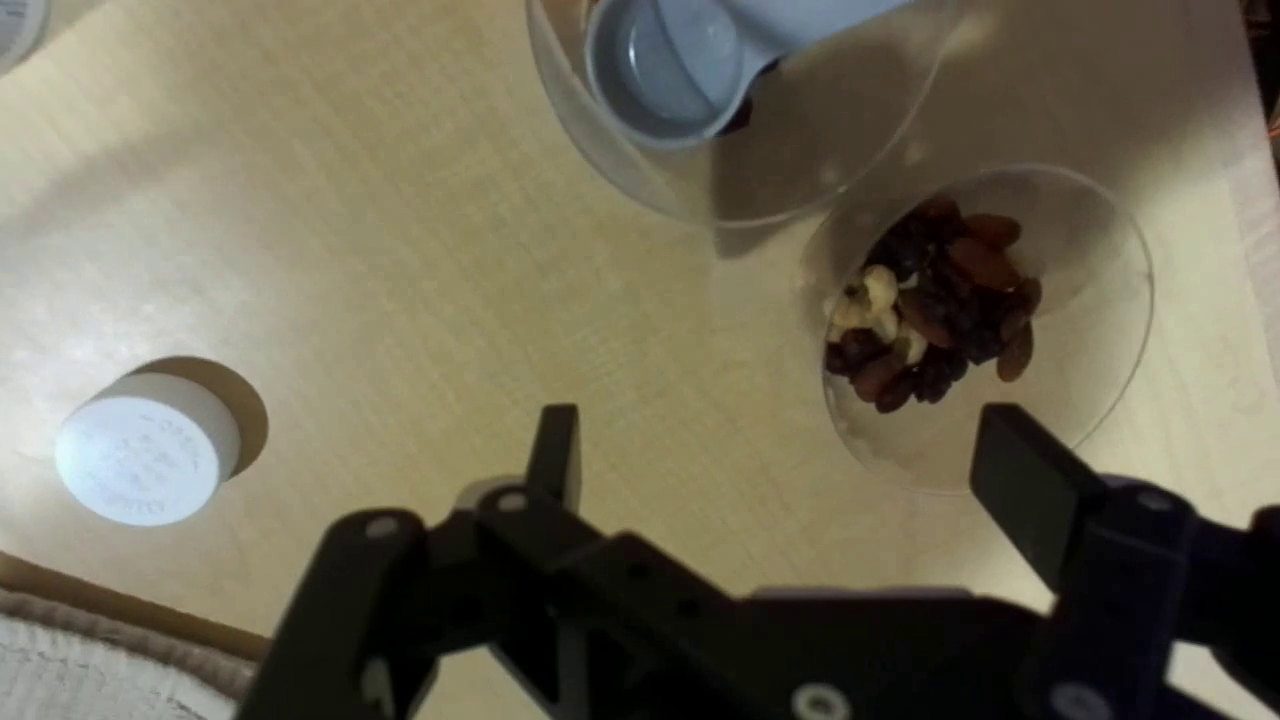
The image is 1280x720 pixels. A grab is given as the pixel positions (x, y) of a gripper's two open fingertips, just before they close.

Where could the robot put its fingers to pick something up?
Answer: [[912, 173], [972, 406]]

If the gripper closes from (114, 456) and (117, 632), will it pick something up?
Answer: No

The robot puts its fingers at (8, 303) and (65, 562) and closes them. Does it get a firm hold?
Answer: No

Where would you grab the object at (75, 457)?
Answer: [[60, 372], [250, 502]]

